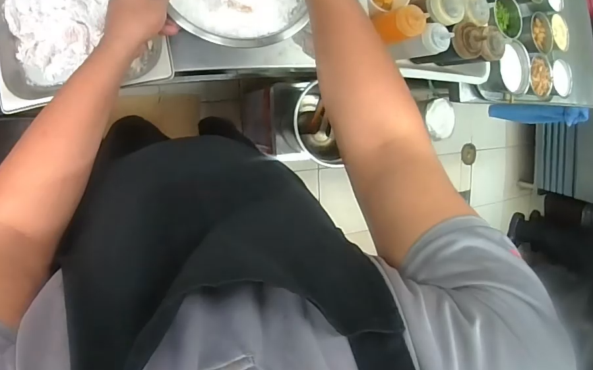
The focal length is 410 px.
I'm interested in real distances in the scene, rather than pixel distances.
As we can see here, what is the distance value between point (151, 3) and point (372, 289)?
39.9cm

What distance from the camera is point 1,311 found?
0.808 ft

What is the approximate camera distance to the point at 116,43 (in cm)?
39.9

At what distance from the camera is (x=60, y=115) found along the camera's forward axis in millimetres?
355

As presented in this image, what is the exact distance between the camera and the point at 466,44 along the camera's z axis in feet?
2.014

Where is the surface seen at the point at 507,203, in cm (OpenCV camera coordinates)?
(122.6, 10.3, 210.1)

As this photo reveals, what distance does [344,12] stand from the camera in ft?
1.342

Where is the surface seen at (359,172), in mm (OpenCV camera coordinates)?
(69, -13, 436)

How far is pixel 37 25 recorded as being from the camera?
0.493 meters

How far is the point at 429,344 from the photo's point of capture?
0.696 feet

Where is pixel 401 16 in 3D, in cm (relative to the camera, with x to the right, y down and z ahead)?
(17.5, -25.9, 58.4)

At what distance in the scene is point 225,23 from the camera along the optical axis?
0.583 m

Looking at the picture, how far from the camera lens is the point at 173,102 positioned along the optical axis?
1.350m
